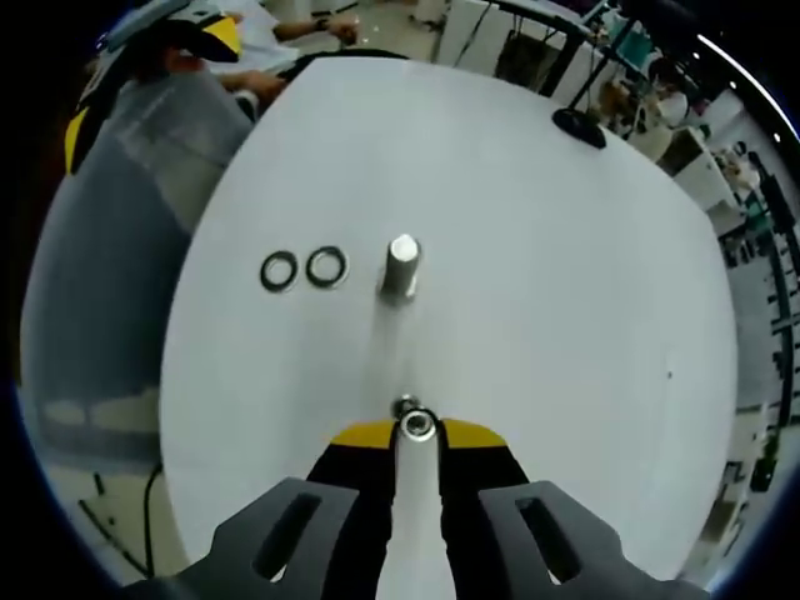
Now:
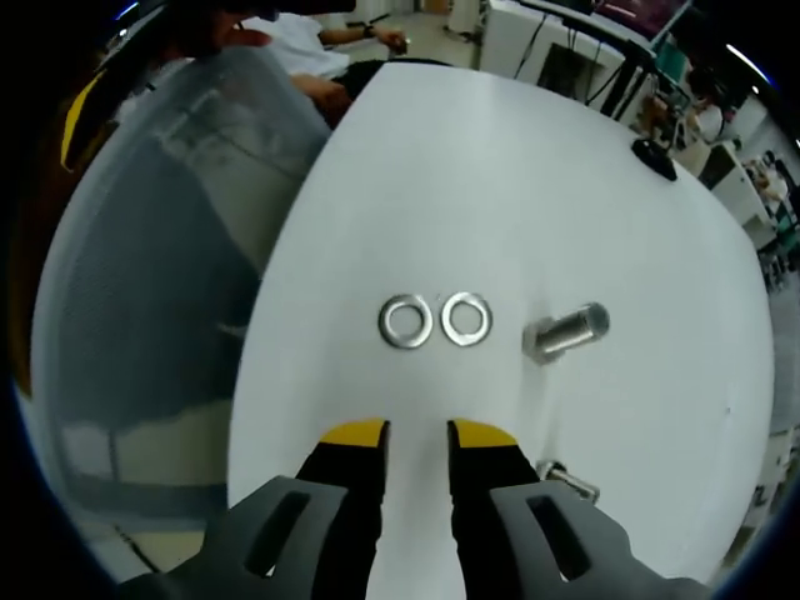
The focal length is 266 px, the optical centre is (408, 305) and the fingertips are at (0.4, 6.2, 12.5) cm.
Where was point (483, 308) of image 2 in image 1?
[341, 256]
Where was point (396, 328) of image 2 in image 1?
[274, 276]
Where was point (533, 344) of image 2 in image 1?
[382, 284]
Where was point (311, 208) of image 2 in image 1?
[229, 190]
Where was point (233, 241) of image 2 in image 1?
[178, 225]
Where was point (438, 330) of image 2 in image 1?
[304, 275]
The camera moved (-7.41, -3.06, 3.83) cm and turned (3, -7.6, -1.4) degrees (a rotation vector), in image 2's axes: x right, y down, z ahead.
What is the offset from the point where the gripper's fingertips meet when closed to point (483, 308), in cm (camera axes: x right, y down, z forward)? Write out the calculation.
Match in image 1: (341, 256)
Lens distortion: small
Without the rotation = (341, 256) rotated by (-3, 7.6, 1.4) degrees = (379, 270)
Shift in x = 379 - 483 = -104 px
Pixels from centre = 379 - 408 = -29 px
Depth = (focal length × move right - pixels from centre × move ahead) / shift = (266 × (-7.41) - (-29) × 3.83) / (-104) = (-1971.06 - (-111.07)) / (-104) = -1859.99 / (-104) = 17.9 cm
Right of the camera ≈ 5.2 cm
Down from the camera ≈ 0.2 cm
Offset = (right, down, depth) - fingertips = (5.2, 0.2, 17.9) - (0.4, 6.2, 12.5) = (4.8, -6.0, 5.4) cm
Would closing now pinch that exact spot? no
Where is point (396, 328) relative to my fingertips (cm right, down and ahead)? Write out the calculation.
Match in image 1: (274, 276)
Lens distortion: too large to triangulate
Estimated depth ≈ 17.3 cm
Right of the camera = (x - centre x) × depth / focal length = (396 - 408) × 17.3 / 266 = -0.8 cm
Down from the camera = (y - centre y) × depth / focal length = (328 - 305) × 17.3 / 266 = 1.5 cm
Offset = (right, down, depth) - fingertips = (-0.8, 1.5, 17.3) - (0.4, 6.2, 12.5) = (-1.2, -4.7, 4.8) cm
Would closing now pinch that exact spot? no
